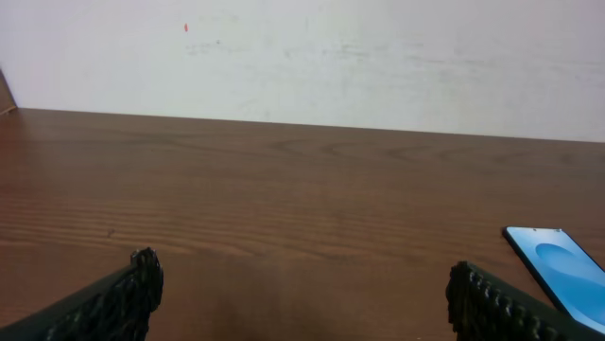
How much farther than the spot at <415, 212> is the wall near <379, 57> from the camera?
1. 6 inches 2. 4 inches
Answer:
1.
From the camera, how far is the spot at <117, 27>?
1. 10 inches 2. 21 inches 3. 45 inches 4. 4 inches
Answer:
2.
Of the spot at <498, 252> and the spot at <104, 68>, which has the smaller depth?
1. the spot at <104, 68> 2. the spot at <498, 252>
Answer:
2.
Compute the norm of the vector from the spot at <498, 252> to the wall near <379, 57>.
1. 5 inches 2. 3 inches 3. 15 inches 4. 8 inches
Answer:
3.
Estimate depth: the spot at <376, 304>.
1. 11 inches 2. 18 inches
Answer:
1.
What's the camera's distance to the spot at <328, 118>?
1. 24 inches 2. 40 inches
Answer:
1.
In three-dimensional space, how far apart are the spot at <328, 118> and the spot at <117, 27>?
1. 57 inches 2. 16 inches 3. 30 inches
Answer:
2.
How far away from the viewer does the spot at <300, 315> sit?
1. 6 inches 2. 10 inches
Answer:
2.
